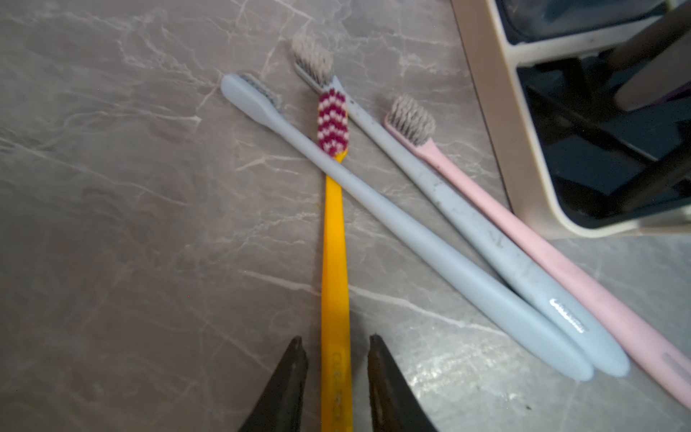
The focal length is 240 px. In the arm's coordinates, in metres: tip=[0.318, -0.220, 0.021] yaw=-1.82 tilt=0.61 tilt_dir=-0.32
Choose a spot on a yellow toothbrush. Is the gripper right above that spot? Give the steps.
Yellow toothbrush: at (334, 243)
Going straight down, the gripper lands at: (338, 348)
Gap right in the picture ≈ -0.001 m
Gap up in the picture ≈ 0.038 m
Picture right, in the arm's axes = (cos(yaw), sin(yaw)) = (cos(-1.82), sin(-1.82)) = (-0.247, -0.969)
Picture up, in the arm's axes = (-sin(yaw), cos(yaw)) = (0.969, -0.247)
Move = gap right · picture right + gap up · picture up = -0.001 · (-0.247, -0.969) + 0.038 · (0.969, -0.247) = (0.037, -0.008) m
New position = tip + move = (0.318, -0.220) + (0.037, -0.008) = (0.355, -0.228) m
Distance to move = √(0.037² + (-0.008)²) = 0.038 m
Lined up (within 0.02 m)? 0.038 ≥ 0.02, so no
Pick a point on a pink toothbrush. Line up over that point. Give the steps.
Pink toothbrush: at (541, 251)
Going straight down, the gripper lands at: (338, 348)
Gap right in the picture ≈ 0.088 m
Gap up in the picture ≈ 0.035 m
Picture right, in the arm's axes = (cos(yaw), sin(yaw)) = (cos(-1.82), sin(-1.82)) = (-0.247, -0.969)
Picture up, in the arm's axes = (-sin(yaw), cos(yaw)) = (0.969, -0.247)
Move = gap right · picture right + gap up · picture up = 0.088 · (-0.247, -0.969) + 0.035 · (0.969, -0.247) = (0.012, -0.094) m
New position = tip + move = (0.318, -0.220) + (0.012, -0.094) = (0.330, -0.314) m
Distance to move = √(0.012² + (-0.094)²) = 0.095 m
Lined up before the move (within 0.02 m)? 0.095 ≥ 0.02, so no
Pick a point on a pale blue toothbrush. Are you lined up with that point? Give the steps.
Pale blue toothbrush: at (412, 232)
Going straight down, the gripper lands at: (338, 348)
Gap right in the picture ≈ 0.031 m
Gap up in the picture ≈ 0.043 m
Picture right, in the arm's axes = (cos(yaw), sin(yaw)) = (cos(-1.82), sin(-1.82)) = (-0.247, -0.969)
Picture up, in the arm's axes = (-sin(yaw), cos(yaw)) = (0.969, -0.247)
Move = gap right · picture right + gap up · picture up = 0.031 · (-0.247, -0.969) + 0.043 · (0.969, -0.247) = (0.034, -0.041) m
New position = tip + move = (0.318, -0.220) + (0.034, -0.041) = (0.352, -0.261) m
Distance to move = √(0.034² + (-0.041)²) = 0.053 m
Lined up (within 0.02 m)? 0.053 ≥ 0.02, so no
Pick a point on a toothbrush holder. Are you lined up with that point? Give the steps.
Toothbrush holder: at (524, 149)
Going straight down, the gripper lands at: (338, 348)
Gap right in the picture ≈ 0.075 m
Gap up in the picture ≈ 0.074 m
Picture right, in the arm's axes = (cos(yaw), sin(yaw)) = (cos(-1.82), sin(-1.82)) = (-0.247, -0.969)
Picture up, in the arm's axes = (-sin(yaw), cos(yaw)) = (0.969, -0.247)
Move = gap right · picture right + gap up · picture up = 0.075 · (-0.247, -0.969) + 0.074 · (0.969, -0.247) = (0.053, -0.091) m
New position = tip + move = (0.318, -0.220) + (0.053, -0.091) = (0.371, -0.311) m
Distance to move = √(0.053² + (-0.091)²) = 0.105 m
Lined up (within 0.02 m)? 0.105 ≥ 0.02, so no
